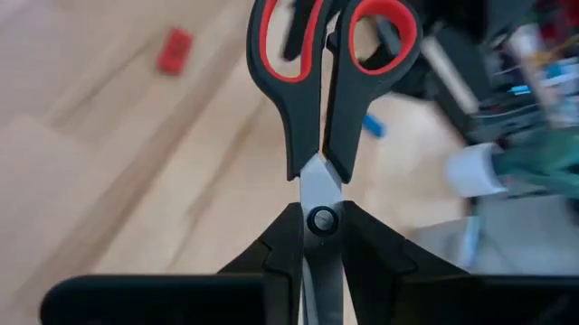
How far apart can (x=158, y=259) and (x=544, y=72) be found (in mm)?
3119

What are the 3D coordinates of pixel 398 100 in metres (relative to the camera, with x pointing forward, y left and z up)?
(0.516, -0.190, 0.112)

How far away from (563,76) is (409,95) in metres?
3.055

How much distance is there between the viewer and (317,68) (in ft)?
0.335

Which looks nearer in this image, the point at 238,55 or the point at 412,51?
the point at 412,51

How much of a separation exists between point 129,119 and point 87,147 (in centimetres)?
3.7

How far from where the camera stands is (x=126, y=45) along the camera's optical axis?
24.0 cm

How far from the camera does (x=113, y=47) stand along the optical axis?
0.233 meters

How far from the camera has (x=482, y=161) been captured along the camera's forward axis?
527 millimetres

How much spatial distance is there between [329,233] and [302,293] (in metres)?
0.022

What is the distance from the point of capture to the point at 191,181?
248mm

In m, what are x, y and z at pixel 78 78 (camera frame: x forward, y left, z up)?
(0.213, 0.156, 0.063)

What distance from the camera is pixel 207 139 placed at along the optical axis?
0.267 meters

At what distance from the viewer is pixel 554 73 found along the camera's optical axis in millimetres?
2378

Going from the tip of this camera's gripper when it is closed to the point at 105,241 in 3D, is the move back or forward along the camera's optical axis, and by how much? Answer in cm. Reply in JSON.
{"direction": "forward", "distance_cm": 9.1}

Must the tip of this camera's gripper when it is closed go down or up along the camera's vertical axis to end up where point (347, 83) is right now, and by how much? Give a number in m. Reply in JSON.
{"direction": "up", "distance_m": 0.047}

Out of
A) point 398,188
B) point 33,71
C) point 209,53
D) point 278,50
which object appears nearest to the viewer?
point 33,71

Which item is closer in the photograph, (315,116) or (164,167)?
(315,116)

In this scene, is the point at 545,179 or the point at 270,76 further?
the point at 545,179

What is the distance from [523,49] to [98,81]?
2.583 m

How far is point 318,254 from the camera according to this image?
0.096 m

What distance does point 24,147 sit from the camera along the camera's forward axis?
0.608 ft

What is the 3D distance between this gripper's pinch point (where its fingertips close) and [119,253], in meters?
0.168

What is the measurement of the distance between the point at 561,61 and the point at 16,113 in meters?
3.353

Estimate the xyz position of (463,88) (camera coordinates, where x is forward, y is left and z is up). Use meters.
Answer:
(0.709, -0.422, 0.184)

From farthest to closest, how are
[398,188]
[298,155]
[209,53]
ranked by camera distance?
[398,188], [209,53], [298,155]

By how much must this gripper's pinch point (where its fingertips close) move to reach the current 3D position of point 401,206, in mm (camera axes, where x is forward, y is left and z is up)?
(335, -157, -46)
